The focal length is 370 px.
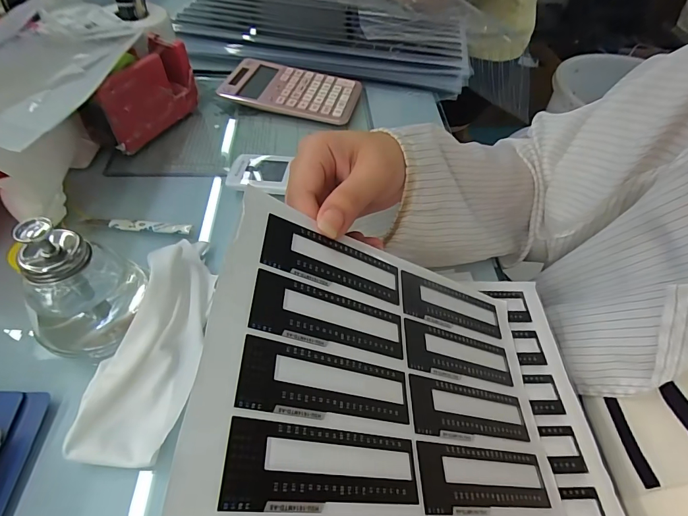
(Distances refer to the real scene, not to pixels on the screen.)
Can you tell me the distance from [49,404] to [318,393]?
8.65 inches

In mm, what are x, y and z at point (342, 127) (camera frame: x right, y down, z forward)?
(-2, -169, 480)

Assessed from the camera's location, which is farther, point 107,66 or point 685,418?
point 107,66

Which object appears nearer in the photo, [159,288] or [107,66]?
[159,288]

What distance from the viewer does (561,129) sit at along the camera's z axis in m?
0.32

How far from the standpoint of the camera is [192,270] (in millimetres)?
310

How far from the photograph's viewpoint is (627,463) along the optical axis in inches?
9.22

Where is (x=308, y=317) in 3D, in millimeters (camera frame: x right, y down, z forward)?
(-17, 29, 178)

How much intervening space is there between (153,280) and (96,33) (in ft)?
1.08

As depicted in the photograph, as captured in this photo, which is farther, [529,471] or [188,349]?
[188,349]

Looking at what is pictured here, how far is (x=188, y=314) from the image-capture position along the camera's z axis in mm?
287

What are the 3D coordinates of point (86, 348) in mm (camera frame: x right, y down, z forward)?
(-187, 66, 269)

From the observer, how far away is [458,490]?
175 millimetres

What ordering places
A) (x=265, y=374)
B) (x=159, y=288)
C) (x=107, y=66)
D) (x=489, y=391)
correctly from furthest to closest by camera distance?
(x=107, y=66), (x=159, y=288), (x=489, y=391), (x=265, y=374)

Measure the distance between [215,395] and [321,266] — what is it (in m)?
0.08

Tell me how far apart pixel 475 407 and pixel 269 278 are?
13.7 centimetres

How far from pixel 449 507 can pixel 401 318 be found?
0.302 ft

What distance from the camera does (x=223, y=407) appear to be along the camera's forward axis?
0.14 meters

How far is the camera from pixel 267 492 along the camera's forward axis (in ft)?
0.43

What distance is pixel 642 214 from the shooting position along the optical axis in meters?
0.23

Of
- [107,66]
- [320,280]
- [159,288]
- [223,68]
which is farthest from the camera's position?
[223,68]

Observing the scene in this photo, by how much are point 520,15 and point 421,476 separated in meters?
1.02

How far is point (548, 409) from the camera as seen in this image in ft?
0.77
